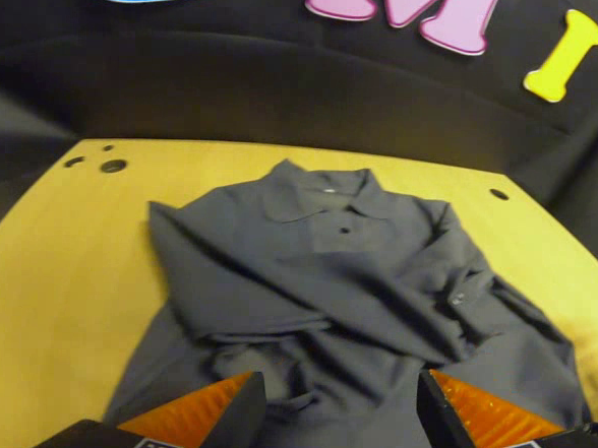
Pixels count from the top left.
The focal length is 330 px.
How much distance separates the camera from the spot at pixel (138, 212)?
440 millimetres
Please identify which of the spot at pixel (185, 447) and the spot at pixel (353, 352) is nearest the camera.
The spot at pixel (185, 447)
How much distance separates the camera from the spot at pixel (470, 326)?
302 millimetres
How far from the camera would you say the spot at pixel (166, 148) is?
626 millimetres
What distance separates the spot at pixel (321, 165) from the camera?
655 millimetres
